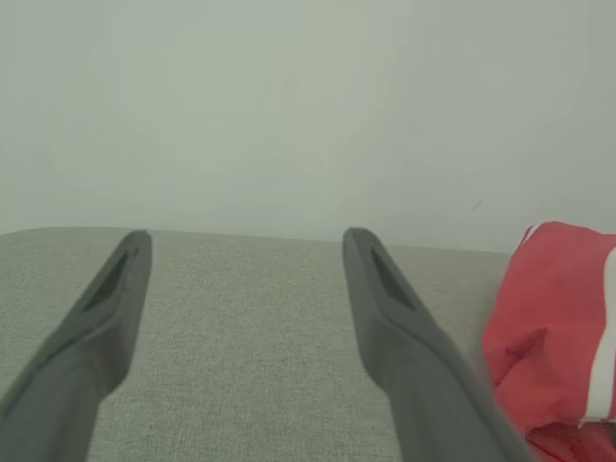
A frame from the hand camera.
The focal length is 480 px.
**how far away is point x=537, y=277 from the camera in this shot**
34.7cm.

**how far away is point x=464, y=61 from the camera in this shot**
60.5cm.

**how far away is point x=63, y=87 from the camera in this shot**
57.6cm.

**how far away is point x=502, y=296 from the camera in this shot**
35.8cm.

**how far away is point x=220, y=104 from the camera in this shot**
59.8cm.

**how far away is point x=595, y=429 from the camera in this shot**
25.7cm.

